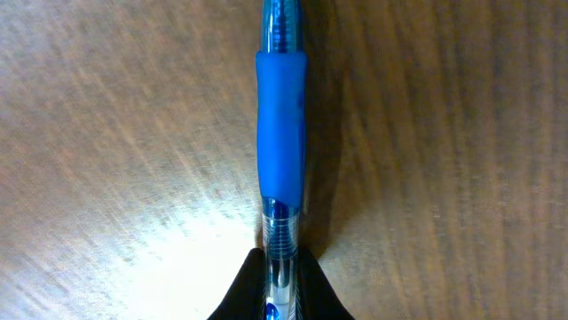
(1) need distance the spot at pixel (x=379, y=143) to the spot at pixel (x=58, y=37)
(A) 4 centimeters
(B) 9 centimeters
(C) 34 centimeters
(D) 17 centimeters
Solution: B
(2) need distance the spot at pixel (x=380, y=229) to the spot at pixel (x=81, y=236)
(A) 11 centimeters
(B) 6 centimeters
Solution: A
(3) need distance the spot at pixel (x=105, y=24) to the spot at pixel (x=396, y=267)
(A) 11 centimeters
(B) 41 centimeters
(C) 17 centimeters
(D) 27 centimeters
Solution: A
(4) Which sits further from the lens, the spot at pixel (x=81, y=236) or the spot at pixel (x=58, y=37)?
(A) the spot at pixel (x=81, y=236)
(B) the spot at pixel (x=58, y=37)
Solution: A
